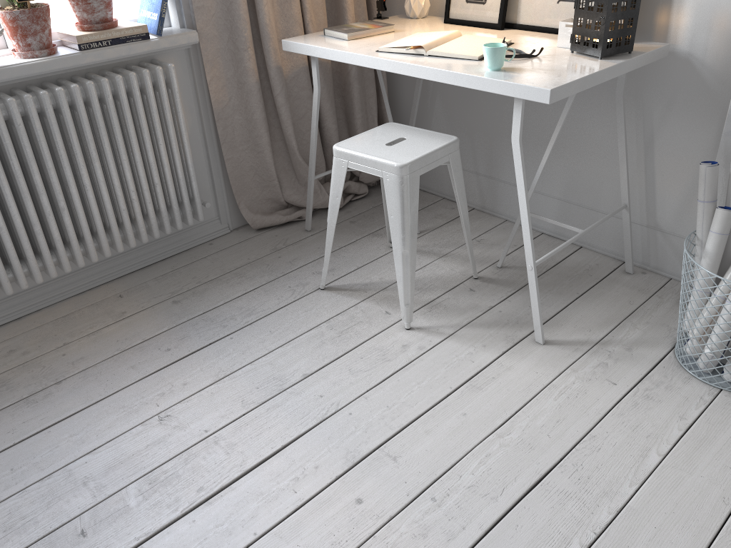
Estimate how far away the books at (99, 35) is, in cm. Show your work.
Opposite edges: (52, 35), (148, 29)
Actual size ≈ 31.7 cm
Apparent size = √((148 - 52)² + (35 - 29)²) = 96 px
Focal length ≈ 630 px
Depth = focal length · actual size / apparent size = 630 · 31.7 / 96 = 208.0 cm
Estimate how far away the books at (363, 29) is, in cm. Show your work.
Opposite edges: (325, 35), (393, 24)
Actual size ≈ 24.7 cm
Apparent size = √((393 - 325)² + (35 - 24)²) = 69 px
Depth = focal length · actual size / apparent size = 630 · 24.7 / 69 = 225.5 cm
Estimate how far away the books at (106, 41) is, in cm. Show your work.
Opposite edges: (64, 45), (149, 36)
Actual size ≈ 28.6 cm
Apparent size = √((149 - 64)² + (45 - 36)²) = 85 px
Depth = focal length · actual size / apparent size = 630 · 28.6 / 85 = 212.0 cm
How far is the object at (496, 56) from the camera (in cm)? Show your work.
Opposite edges: (495, 42), (495, 71)
Actual size ≈ 7.8 cm
Apparent size = 71 - 42 = 29 px
Depth = focal length · actual size / apparent size = 630 · 7.8 / 29 = 169.4 cm
